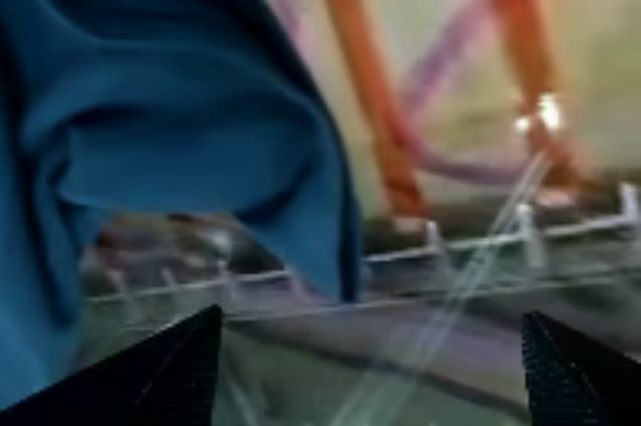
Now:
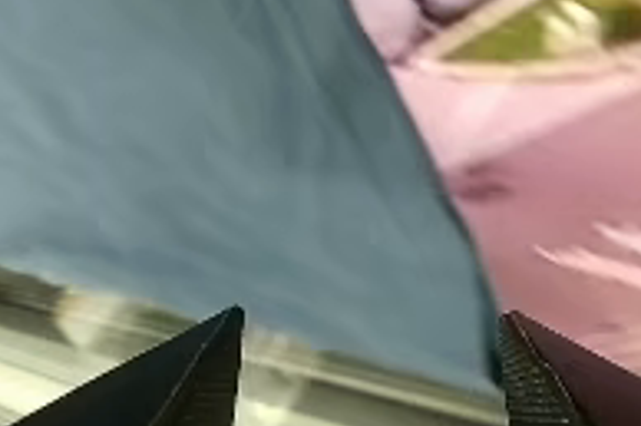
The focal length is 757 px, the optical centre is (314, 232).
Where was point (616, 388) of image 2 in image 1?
on the gripper
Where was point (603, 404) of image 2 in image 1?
on the gripper
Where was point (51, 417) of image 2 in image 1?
on the gripper
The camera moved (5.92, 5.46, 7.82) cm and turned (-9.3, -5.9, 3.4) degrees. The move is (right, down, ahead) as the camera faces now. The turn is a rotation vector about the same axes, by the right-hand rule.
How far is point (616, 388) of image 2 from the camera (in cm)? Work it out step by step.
In image 1: it moves with the camera, so can't triangulate
Depth by eye ≈ 13.0 cm
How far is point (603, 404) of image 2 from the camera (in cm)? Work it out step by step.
In image 1: it moves with the camera, so can't triangulate
Depth by eye ≈ 12.8 cm
